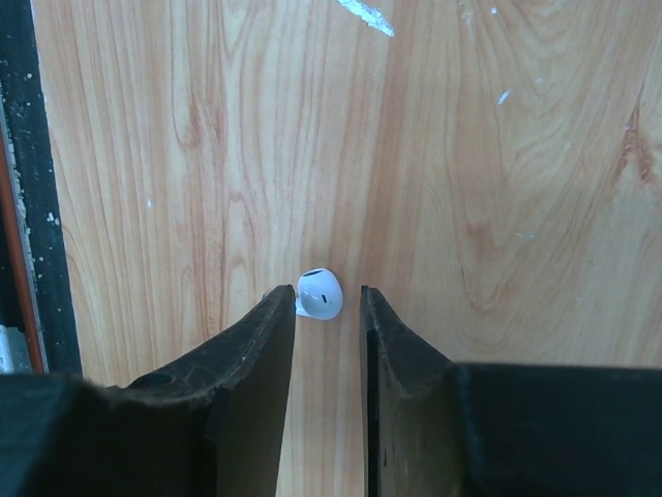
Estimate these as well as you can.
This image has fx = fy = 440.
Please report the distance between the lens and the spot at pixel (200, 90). The camera is 152 millimeters from the spot at pixel (200, 90).
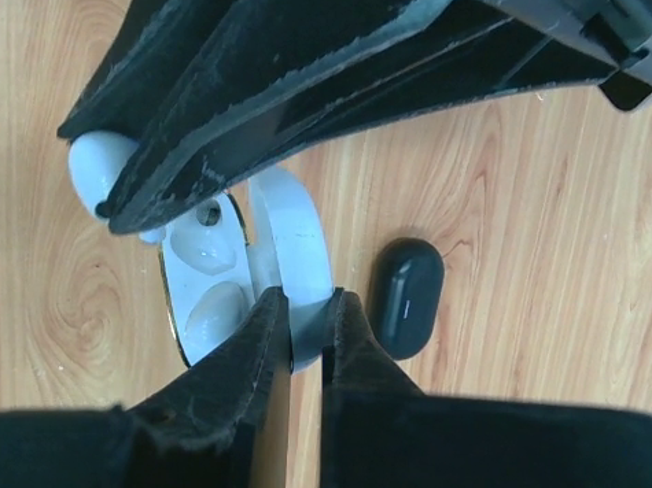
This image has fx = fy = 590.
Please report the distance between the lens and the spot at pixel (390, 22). The camera is 71 millimeters from the spot at pixel (390, 22).
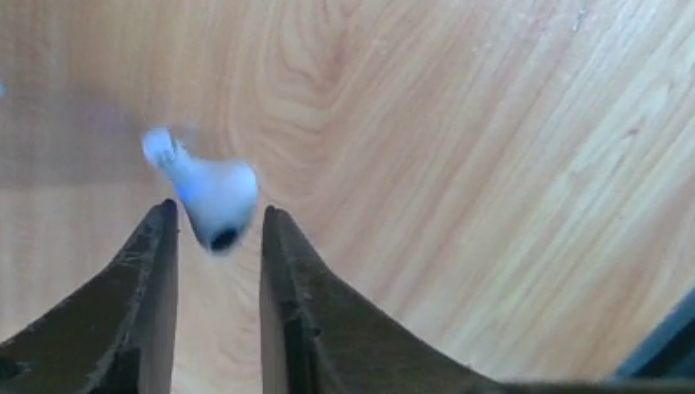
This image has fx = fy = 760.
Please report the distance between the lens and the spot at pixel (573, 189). The camera is 218 millimeters from the spot at pixel (573, 189).
